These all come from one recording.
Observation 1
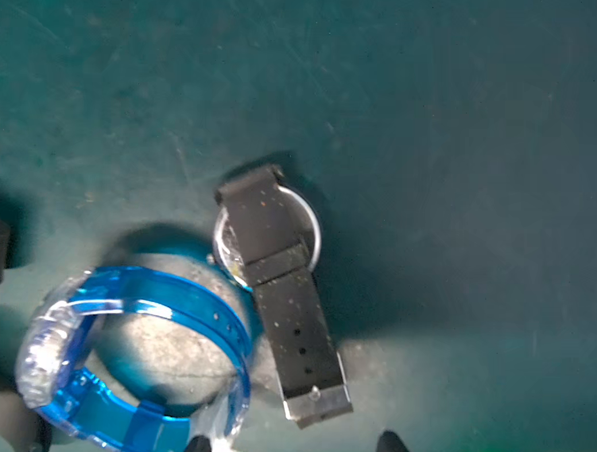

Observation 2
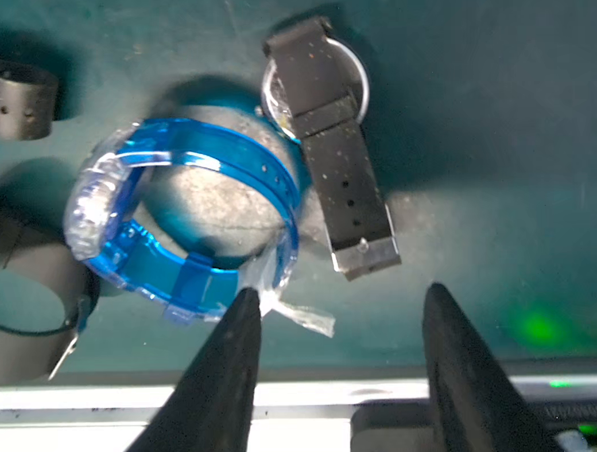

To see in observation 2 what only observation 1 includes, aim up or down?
up
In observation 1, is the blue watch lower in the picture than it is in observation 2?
yes
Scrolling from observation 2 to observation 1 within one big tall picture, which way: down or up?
up
